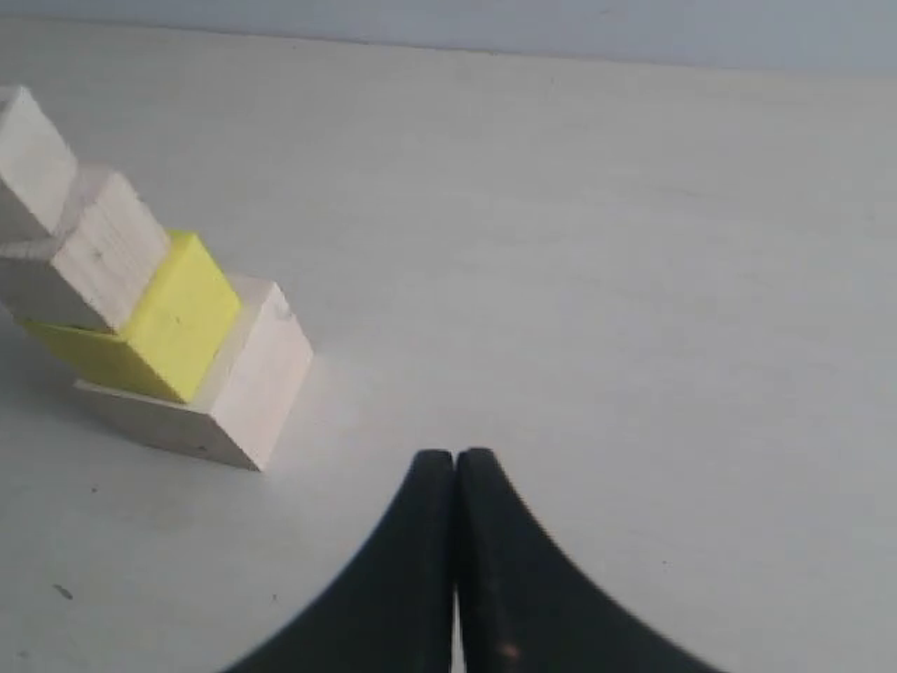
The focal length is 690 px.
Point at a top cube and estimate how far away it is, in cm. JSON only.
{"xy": [38, 167], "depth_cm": 25.6}
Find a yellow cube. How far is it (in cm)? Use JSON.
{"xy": [160, 356], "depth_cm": 31.0}
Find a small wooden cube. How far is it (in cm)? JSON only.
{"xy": [86, 276], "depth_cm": 27.0}
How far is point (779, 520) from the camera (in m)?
0.35
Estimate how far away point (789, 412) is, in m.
0.39
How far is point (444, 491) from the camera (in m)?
0.10
